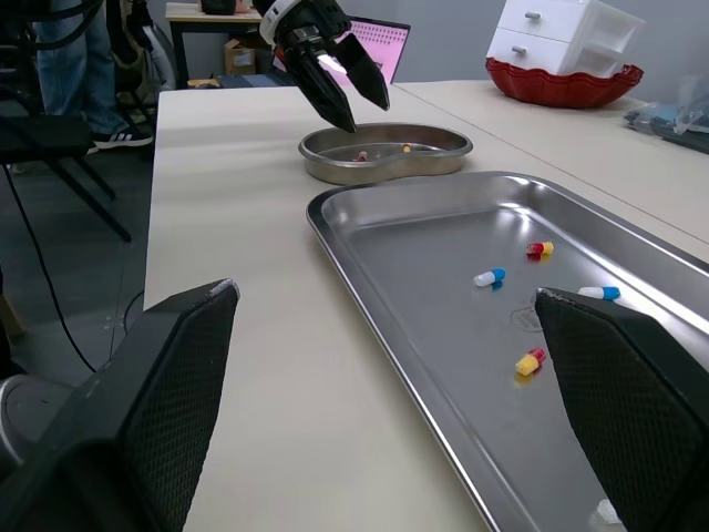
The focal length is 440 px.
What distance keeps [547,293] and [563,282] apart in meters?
0.202

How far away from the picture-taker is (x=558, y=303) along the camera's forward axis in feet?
0.303

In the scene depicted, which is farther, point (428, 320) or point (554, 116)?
point (554, 116)

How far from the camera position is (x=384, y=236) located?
0.321 meters

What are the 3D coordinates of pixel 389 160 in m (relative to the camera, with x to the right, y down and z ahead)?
(0.031, -0.097, 0.388)

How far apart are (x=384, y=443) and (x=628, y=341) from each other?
127 mm

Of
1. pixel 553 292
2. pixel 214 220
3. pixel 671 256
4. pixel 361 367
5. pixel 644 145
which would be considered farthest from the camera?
pixel 644 145

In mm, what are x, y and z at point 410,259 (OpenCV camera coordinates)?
(38, -6, 295)

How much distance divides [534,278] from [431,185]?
0.111 m

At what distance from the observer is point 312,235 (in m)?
0.324

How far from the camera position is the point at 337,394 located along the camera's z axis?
0.652 feet

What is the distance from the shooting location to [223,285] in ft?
0.308

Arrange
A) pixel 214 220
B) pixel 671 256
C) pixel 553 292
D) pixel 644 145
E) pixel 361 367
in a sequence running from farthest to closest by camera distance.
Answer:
pixel 644 145, pixel 214 220, pixel 671 256, pixel 361 367, pixel 553 292

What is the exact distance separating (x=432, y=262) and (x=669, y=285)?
0.146 meters

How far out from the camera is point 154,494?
0.061 m

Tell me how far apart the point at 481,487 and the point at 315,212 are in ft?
0.668

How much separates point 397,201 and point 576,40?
1.792ft

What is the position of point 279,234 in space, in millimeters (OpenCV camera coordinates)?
(-56, -25, 324)

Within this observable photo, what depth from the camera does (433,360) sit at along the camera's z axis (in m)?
0.217

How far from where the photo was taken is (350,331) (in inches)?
9.28

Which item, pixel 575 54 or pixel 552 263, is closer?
pixel 552 263

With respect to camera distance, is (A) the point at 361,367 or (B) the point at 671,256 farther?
(B) the point at 671,256

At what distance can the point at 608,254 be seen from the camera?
301mm
